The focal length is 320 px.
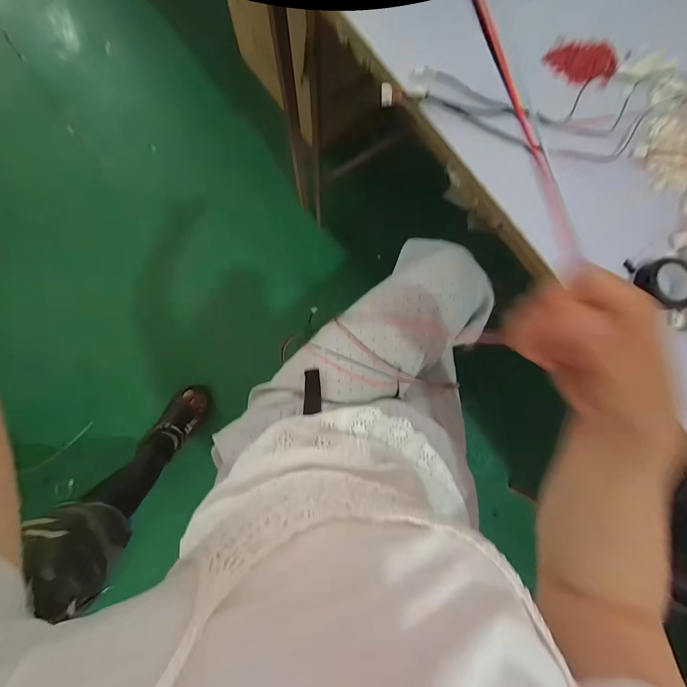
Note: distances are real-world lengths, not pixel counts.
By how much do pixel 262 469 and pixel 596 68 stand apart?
2.212ft

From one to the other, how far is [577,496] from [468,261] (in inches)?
12.99

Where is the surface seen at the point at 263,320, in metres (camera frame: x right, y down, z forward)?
(-0.286, -0.080, 1.133)

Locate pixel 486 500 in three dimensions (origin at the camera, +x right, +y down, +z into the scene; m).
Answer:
(0.477, 0.523, 1.059)

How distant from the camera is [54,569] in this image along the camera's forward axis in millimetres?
512

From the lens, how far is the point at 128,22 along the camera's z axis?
49.38 inches

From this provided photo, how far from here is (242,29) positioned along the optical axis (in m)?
1.10

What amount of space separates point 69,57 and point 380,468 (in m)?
1.86

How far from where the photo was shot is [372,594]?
0.618ft

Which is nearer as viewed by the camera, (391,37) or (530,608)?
(530,608)

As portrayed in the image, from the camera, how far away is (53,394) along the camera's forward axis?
3.731 ft

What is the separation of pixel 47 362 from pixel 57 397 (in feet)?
0.43

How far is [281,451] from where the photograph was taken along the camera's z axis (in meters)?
0.38

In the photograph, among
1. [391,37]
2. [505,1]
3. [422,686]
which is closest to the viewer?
[422,686]

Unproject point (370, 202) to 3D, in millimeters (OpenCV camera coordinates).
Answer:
(100, -519, 1165)

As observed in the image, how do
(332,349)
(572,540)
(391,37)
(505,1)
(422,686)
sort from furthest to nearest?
(391,37)
(505,1)
(332,349)
(572,540)
(422,686)

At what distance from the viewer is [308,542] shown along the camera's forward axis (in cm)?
19.9

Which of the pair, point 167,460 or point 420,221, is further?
point 420,221

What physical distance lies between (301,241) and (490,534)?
1179 mm

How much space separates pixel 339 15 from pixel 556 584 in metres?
0.71

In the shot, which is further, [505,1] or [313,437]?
[505,1]

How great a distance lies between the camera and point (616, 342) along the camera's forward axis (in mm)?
176

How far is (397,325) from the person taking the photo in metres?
0.47
